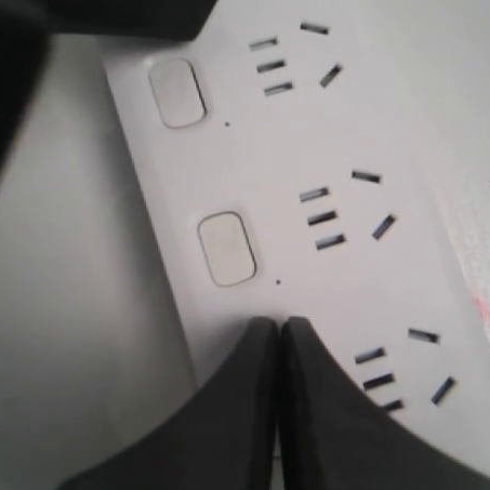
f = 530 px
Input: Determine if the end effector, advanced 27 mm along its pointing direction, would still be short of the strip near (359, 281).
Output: No.
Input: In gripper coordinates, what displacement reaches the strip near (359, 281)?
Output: The fingertips will meet the strip near (359, 281) after a gripper-frame move of 0.02 m right, 0.02 m up and 0.01 m forward.
